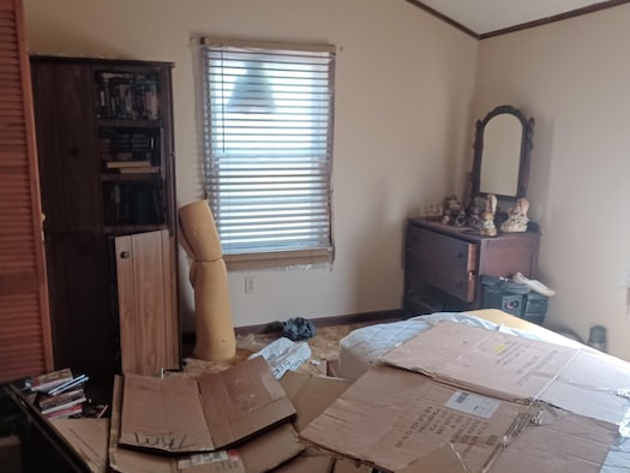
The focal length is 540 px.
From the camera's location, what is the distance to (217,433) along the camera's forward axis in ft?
4.74

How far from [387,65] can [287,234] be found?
55.2 inches

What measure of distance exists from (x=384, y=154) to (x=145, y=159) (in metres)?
1.76

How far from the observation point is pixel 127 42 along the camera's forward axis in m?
3.26

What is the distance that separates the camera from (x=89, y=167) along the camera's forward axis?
9.52ft

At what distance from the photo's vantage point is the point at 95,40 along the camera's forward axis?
319 centimetres

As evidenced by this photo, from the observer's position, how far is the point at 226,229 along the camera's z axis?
3641 mm

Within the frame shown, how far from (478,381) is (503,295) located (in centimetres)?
199

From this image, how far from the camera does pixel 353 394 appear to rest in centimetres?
138

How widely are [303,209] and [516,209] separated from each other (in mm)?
1425

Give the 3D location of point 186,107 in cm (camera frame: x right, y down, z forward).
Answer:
(-82, -82, 343)

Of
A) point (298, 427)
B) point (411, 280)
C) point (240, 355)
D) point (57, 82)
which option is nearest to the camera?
point (298, 427)

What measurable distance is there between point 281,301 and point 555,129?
214 centimetres

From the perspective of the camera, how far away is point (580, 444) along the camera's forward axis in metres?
1.23

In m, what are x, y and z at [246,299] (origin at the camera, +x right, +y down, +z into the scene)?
(-0.48, 0.44, 3.75)

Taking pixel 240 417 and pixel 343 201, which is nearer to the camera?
pixel 240 417

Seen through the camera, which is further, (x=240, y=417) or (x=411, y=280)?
(x=411, y=280)

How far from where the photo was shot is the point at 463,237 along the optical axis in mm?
3482

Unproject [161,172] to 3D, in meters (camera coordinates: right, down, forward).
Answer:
(-0.88, -0.36, 3.04)

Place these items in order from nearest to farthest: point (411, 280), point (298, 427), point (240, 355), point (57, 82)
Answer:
point (298, 427), point (57, 82), point (240, 355), point (411, 280)

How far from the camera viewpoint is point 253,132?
3.60 m

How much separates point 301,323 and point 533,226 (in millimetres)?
1698

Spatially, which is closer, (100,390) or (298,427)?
(298,427)
